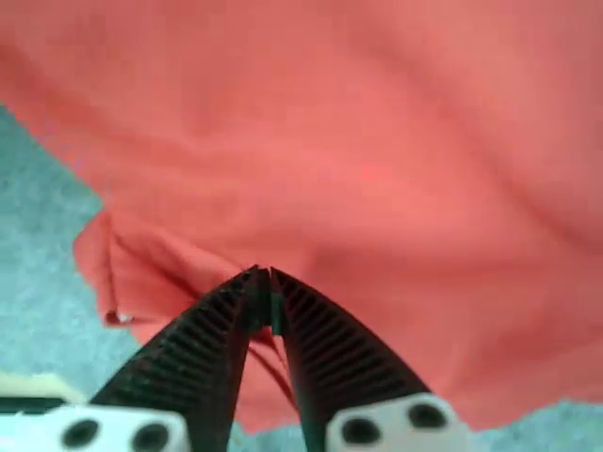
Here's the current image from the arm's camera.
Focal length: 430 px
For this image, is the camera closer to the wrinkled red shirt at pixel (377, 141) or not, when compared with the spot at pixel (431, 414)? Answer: no
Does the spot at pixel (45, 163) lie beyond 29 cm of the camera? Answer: no
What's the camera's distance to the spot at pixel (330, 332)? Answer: 10.2 cm
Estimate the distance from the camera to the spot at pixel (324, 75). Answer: 12.2 cm
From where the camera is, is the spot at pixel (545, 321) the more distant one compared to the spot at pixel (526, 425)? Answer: no
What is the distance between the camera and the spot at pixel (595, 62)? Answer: 11.3 cm
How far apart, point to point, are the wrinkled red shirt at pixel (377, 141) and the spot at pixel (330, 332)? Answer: 6.0 cm
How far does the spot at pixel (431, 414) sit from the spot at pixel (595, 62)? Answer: 10.1 cm
